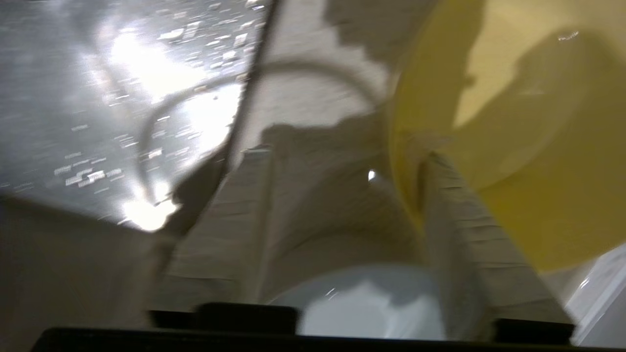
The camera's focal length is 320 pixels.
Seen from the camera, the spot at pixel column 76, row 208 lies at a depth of 38 centimetres.
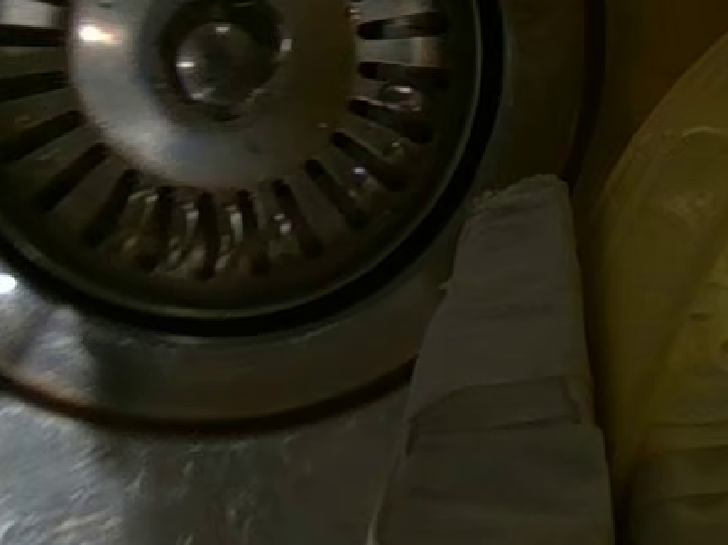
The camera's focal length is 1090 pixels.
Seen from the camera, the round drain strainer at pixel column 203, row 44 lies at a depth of 17 centimetres.
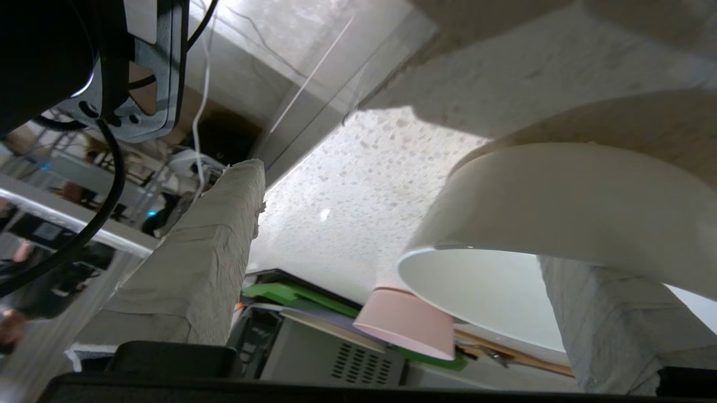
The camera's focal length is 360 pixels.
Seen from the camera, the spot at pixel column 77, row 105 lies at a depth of 22 centimetres.
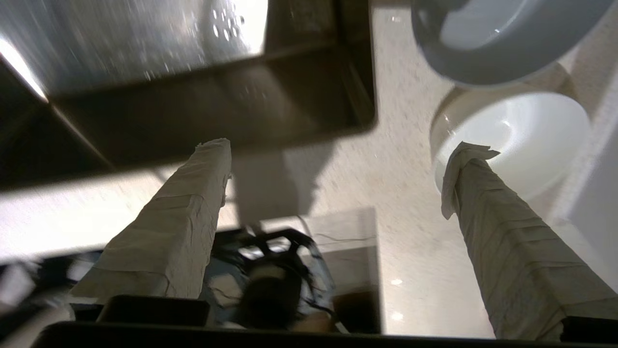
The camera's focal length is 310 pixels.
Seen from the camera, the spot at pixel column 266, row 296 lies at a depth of 41 centimetres.
